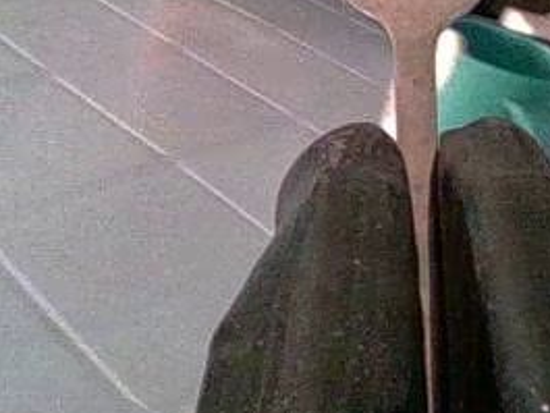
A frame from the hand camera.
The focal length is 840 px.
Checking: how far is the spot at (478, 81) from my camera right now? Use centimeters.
About 34.5 centimeters.
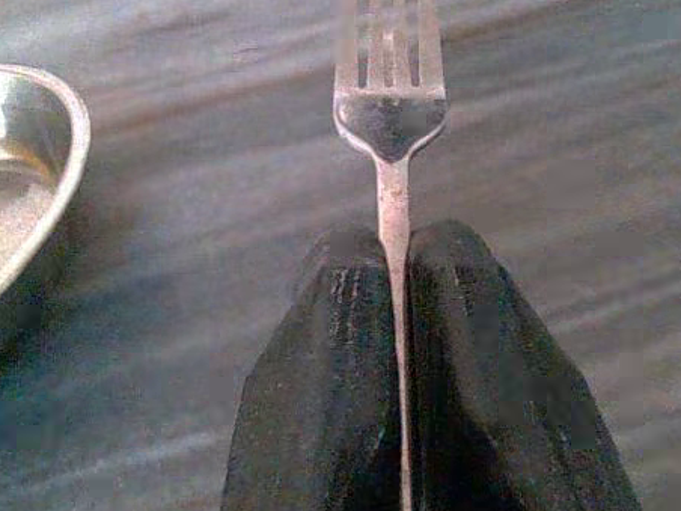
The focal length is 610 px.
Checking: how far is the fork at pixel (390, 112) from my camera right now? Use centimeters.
About 13.3 centimeters.
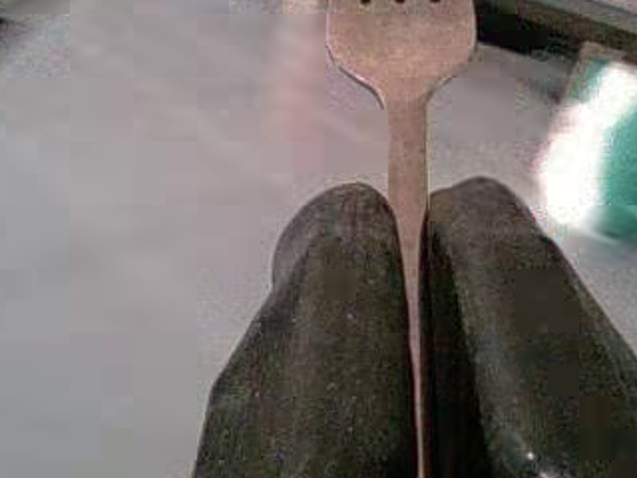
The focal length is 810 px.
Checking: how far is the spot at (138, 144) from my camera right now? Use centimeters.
About 39.7 centimeters.
